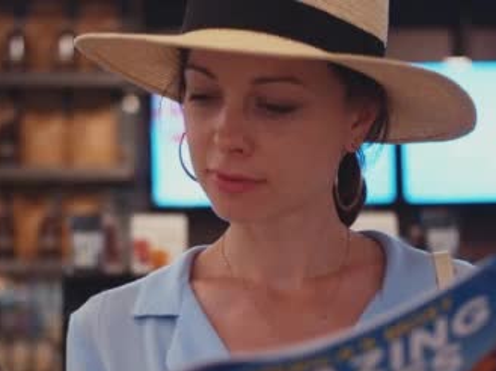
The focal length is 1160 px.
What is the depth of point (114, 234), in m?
3.30
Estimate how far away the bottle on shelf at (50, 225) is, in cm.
555.1
